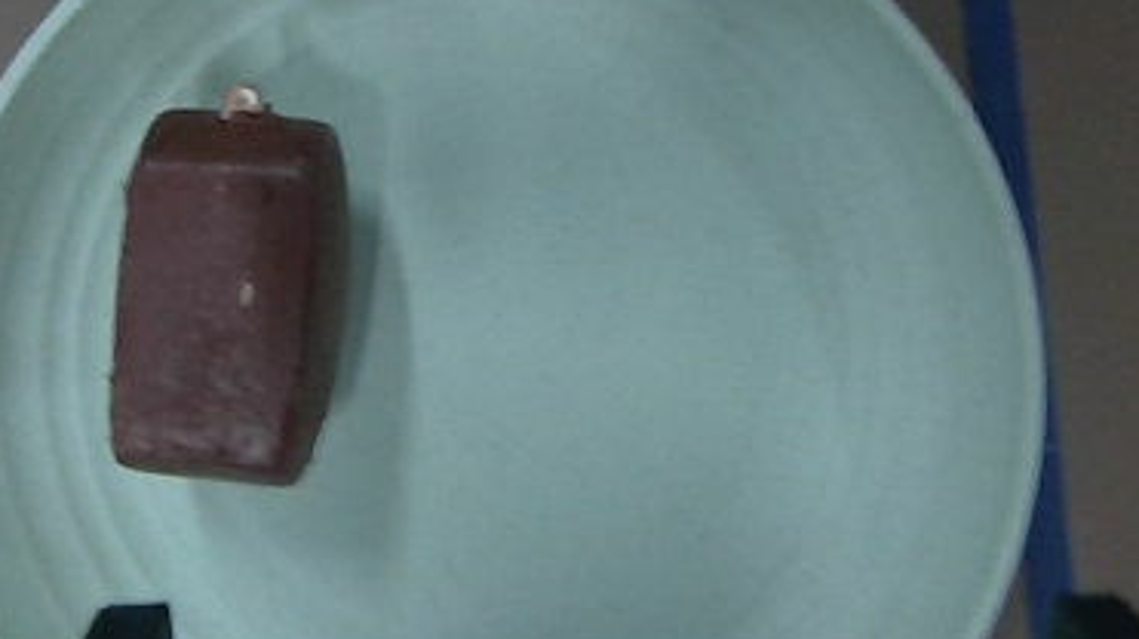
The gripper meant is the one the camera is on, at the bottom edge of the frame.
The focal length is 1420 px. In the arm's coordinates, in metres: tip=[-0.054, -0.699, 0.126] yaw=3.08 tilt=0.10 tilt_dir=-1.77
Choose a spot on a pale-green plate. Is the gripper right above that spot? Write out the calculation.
Pale-green plate: pixel (637, 563)
Going straight down, the gripper lands at: (548, 416)
Gap right in the picture ≈ 0.017 m
Gap up in the picture ≈ -0.029 m
Picture right, in the arm's axes = (cos(yaw), sin(yaw)) = (cos(3.08), sin(3.08)) = (-0.998, 0.062)
Picture up, in the arm's axes = (-sin(yaw), cos(yaw)) = (-0.062, -0.998)
Move = gap right × picture right + gap up × picture up = 0.017 × (-0.998, 0.062) + (-0.029) × (-0.062, -0.998) = (-0.015, 0.030) m
New position = tip + move = (-0.054, -0.699) + (-0.015, 0.030) = (-0.069, -0.669) m
Distance to move = √((-0.015)² + 0.030²) = 0.034 m
Lined up (within 0.02 m)? 0.034 ≥ 0.02, so no
